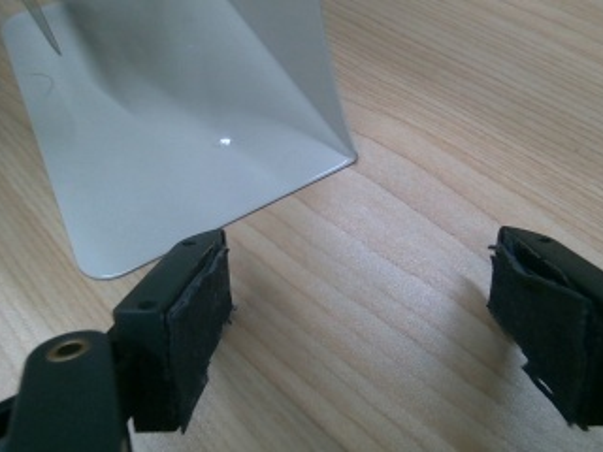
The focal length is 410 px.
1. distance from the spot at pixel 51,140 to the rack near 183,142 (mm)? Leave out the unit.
44
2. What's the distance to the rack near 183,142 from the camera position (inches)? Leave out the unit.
5.3
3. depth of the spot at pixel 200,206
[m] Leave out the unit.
0.123
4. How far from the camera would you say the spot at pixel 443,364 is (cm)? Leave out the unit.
9.7
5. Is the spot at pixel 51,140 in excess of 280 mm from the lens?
nope
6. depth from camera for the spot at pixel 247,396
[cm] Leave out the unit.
9.6
